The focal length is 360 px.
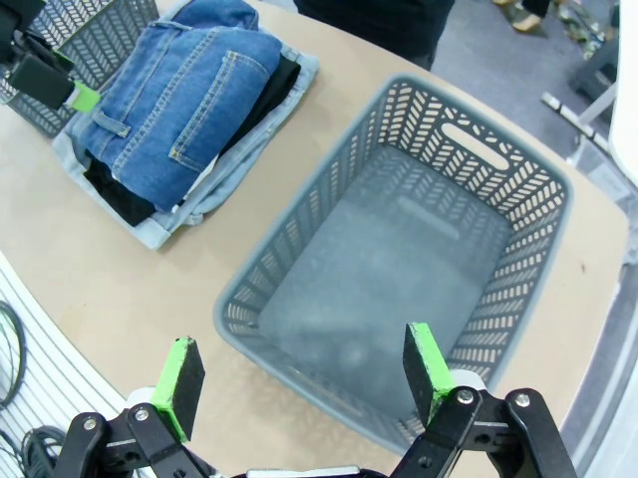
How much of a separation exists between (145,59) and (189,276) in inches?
10.15

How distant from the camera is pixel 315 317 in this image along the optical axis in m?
0.387

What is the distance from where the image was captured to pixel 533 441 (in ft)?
0.233

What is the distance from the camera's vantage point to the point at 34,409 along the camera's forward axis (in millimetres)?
349

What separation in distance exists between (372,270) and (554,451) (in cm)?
33.4

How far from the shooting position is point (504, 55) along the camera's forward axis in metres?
1.635

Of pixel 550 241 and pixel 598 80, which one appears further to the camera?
pixel 598 80

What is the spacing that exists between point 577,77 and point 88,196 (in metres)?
2.333

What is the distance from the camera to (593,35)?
1703 mm

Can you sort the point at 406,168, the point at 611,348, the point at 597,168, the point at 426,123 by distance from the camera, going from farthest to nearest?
1. the point at 597,168
2. the point at 611,348
3. the point at 406,168
4. the point at 426,123

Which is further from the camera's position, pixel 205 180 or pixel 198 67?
pixel 205 180

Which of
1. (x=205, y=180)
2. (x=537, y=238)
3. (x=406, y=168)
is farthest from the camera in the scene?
(x=406, y=168)

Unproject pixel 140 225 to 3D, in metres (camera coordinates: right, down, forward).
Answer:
(-0.209, -0.026, 0.389)

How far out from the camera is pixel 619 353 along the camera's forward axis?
121.1 cm

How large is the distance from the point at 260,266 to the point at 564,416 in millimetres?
422

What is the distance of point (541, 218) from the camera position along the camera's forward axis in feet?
1.106

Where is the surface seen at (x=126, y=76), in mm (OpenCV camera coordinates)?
(-215, -192, 333)

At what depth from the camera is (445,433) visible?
3.11 inches

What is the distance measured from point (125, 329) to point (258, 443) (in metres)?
0.206

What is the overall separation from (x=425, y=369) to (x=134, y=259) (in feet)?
1.305

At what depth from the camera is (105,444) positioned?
0.252 ft

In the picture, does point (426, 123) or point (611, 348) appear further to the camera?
point (611, 348)

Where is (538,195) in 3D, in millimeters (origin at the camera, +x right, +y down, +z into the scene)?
(240, -57, 342)
